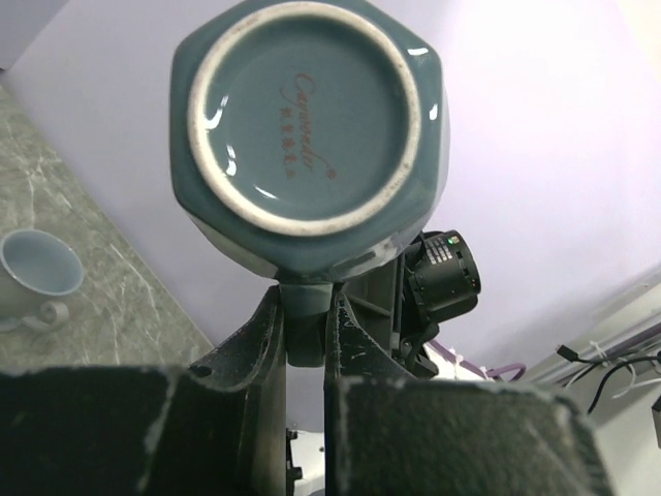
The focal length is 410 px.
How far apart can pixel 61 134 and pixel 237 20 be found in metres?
0.819

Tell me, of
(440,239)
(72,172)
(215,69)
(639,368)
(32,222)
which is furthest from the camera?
(72,172)

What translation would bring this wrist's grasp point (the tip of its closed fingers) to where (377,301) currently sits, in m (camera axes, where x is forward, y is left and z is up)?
(0.093, -0.035, -0.013)

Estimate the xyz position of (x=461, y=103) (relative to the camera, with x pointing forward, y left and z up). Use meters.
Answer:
(0.662, -0.217, 0.242)

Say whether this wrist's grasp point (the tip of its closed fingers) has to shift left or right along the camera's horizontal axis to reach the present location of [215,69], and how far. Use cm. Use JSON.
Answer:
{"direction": "left", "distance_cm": 1.9}

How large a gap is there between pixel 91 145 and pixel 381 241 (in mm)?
803

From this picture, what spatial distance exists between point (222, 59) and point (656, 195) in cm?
82.1

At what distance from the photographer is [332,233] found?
3.61 inches

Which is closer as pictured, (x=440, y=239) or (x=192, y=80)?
(x=192, y=80)

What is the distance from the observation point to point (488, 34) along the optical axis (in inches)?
24.99

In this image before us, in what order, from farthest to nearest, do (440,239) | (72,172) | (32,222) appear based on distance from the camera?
(72,172)
(32,222)
(440,239)

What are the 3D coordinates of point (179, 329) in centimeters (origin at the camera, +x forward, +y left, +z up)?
(69.1, 25.7, -13.5)

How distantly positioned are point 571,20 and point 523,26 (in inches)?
2.86

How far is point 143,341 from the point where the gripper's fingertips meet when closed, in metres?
0.546

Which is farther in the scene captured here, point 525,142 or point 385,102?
point 525,142

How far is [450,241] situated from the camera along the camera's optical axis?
1.037 feet

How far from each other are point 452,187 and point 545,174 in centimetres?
15.5

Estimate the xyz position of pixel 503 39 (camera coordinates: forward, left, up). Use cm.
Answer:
(63.5, -27.7, 33.4)

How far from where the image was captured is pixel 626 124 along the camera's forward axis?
0.651 metres

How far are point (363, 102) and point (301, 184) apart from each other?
0.079 feet

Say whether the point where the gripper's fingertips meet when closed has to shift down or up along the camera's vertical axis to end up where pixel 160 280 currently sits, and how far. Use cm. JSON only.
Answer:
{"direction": "down", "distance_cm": 3.6}

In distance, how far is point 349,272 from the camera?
0.108 meters

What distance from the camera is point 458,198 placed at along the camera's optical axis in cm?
70.0

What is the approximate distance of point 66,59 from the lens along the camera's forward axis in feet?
2.319

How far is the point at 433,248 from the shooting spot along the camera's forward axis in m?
0.315

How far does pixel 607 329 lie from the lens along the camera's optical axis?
715mm

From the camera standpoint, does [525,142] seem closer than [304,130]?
No
